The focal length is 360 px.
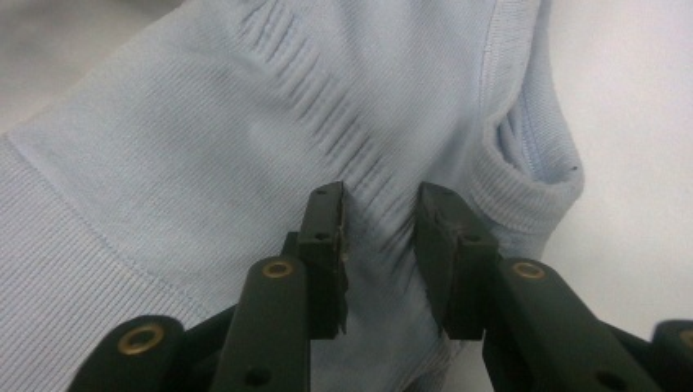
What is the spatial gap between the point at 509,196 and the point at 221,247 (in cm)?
8.0

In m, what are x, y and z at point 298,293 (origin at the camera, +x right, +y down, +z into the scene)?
(-0.008, 0.017, 0.063)

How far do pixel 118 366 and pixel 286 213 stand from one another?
0.062 meters

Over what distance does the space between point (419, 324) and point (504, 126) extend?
0.231 ft

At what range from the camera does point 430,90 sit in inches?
4.98

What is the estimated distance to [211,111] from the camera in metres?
0.117

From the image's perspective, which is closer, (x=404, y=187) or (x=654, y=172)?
(x=404, y=187)

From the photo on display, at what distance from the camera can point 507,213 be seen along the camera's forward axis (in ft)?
0.318

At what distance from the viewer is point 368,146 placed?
4.50 inches

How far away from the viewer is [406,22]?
0.139 metres

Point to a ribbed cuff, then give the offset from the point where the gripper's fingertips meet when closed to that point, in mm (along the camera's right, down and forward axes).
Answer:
(523, 188), offset (38, -8, -19)

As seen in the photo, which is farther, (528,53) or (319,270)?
(528,53)

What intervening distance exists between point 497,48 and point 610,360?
0.365 feet

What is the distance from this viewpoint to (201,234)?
10.2cm

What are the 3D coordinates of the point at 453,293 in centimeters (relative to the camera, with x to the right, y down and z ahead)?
(2.2, 2.0, 7.4)

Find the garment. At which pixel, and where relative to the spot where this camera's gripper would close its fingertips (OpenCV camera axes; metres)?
[203,147], offset (-0.054, -0.022, 0.001)

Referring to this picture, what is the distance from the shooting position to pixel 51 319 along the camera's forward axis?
0.307 ft

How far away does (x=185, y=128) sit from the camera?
0.374 ft

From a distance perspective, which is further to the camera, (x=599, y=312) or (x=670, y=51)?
(x=670, y=51)
